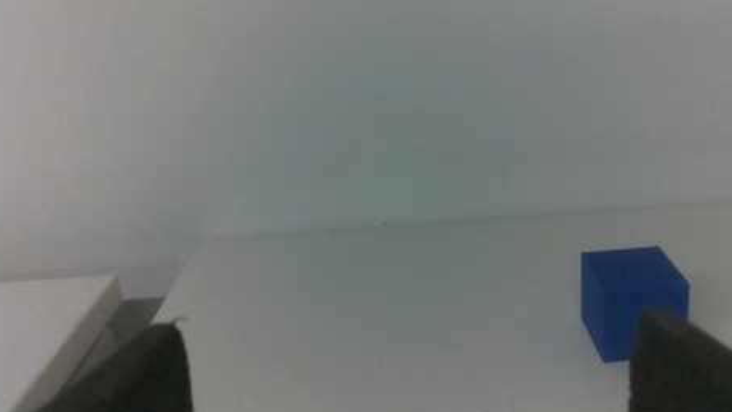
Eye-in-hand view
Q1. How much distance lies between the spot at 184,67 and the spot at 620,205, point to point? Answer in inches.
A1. About 16 inches.

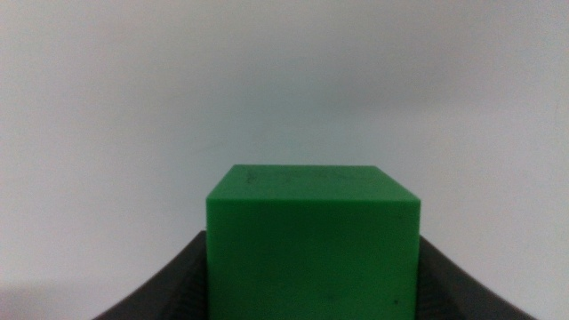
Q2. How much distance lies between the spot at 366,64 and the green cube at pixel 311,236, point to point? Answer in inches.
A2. About 5 inches.

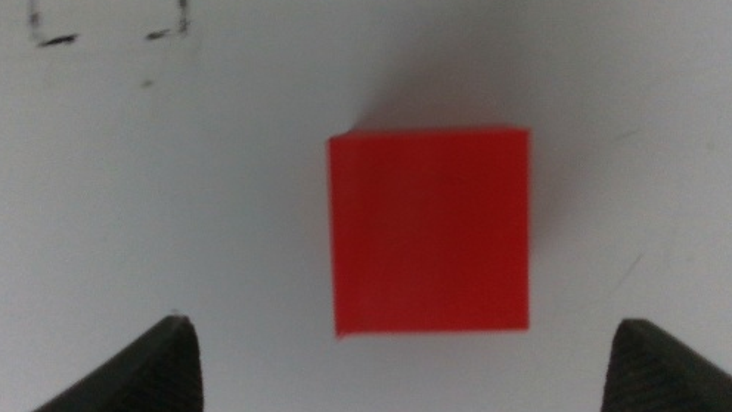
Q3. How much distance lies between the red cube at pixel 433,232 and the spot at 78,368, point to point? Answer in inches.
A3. About 5 inches.

